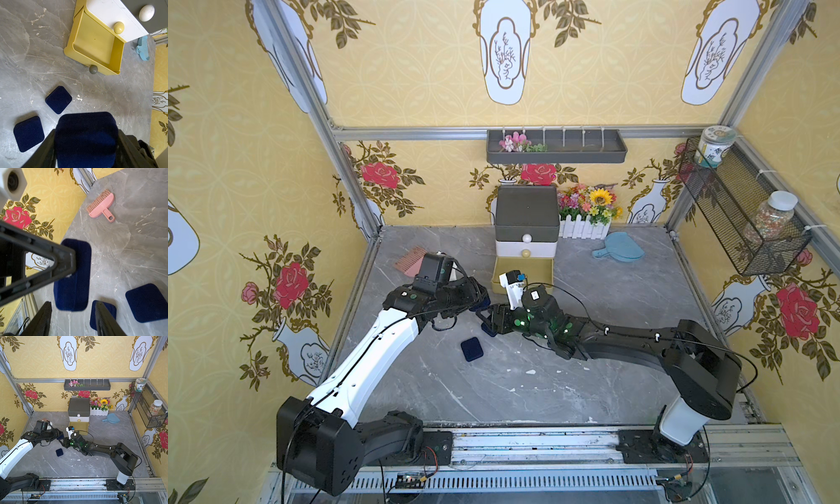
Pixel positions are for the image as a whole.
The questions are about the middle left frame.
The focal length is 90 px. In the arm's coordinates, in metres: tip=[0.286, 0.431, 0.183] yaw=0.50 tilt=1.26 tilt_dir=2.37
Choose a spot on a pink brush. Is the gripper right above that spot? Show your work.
Pink brush: at (101, 204)
Where the gripper would land: (127, 320)
Gap right in the picture ≈ 0.030 m (measured parallel to the ground, though from here the point appears left of the landing spot)
Gap up in the picture ≈ 0.396 m
Picture right, in the arm's axes = (cos(yaw), sin(yaw)) = (cos(0.50), sin(0.50)) = (0.878, 0.479)
Picture up, in the arm's axes = (-sin(yaw), cos(yaw)) = (-0.479, 0.878)
Move = gap right × picture right + gap up × picture up = 0.030 × (0.878, 0.479) + 0.396 × (-0.479, 0.878) = (-0.163, 0.362) m
Target = tip + move = (0.286, 0.431) + (-0.163, 0.362) = (0.123, 0.793) m
Distance to move = √((-0.163)² + 0.362²) = 0.397 m
Lined up (within 0.02 m)? 0.397 ≥ 0.02, so no
